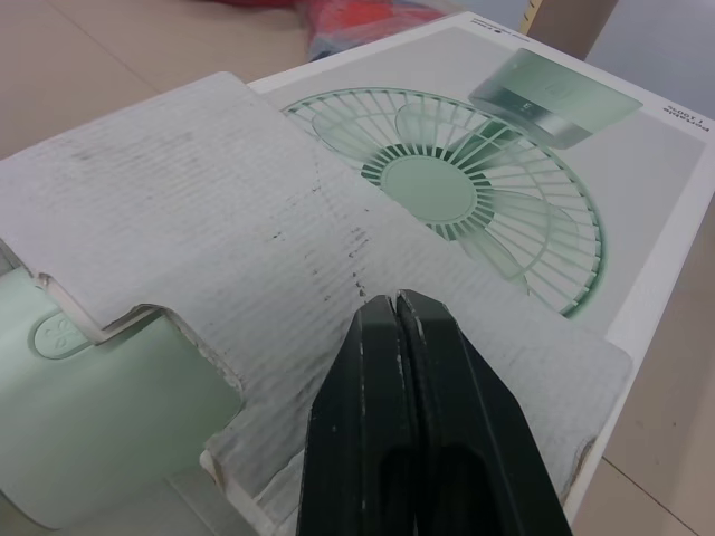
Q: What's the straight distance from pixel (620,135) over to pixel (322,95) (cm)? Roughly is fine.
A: 12 cm
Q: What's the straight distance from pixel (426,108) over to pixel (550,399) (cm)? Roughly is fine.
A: 11 cm
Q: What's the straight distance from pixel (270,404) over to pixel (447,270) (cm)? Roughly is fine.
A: 6 cm
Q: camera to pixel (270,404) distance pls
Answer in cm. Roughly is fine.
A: 9 cm
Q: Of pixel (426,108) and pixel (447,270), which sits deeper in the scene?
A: pixel (426,108)
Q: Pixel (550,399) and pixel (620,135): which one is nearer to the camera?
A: pixel (550,399)
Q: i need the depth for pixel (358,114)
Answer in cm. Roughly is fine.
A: 16 cm
